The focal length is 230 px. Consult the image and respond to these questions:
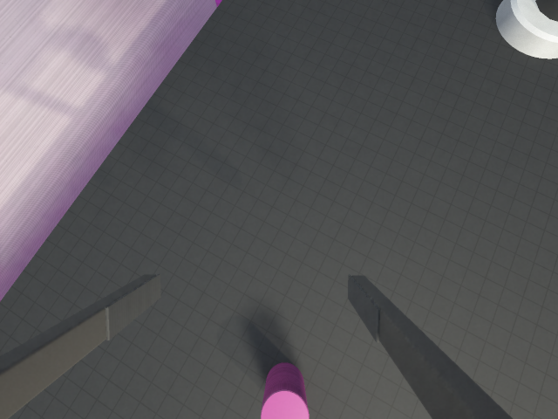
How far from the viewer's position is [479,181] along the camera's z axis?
21.5 centimetres

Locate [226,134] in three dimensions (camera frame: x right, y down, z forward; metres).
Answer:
(-0.052, -0.074, 0.232)

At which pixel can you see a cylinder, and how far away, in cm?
(284,394), 14.7 cm

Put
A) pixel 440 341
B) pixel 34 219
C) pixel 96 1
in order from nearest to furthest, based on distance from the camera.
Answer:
1. pixel 440 341
2. pixel 96 1
3. pixel 34 219

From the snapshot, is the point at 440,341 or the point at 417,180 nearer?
the point at 440,341

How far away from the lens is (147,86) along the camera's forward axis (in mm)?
542

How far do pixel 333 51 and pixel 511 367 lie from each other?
0.32m

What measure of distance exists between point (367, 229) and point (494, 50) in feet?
0.78

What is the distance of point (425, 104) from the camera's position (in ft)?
0.76

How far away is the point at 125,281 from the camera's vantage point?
0.20m

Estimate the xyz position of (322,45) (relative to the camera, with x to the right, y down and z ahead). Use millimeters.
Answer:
(46, -175, 251)

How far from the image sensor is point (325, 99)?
237 millimetres

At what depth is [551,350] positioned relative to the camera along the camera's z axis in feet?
0.60

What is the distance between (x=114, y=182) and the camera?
0.22 m

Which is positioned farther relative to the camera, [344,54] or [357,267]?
[344,54]

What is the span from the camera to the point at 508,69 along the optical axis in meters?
0.24

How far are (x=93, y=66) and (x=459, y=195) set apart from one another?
0.59 meters

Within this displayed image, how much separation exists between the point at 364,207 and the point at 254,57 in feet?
0.64
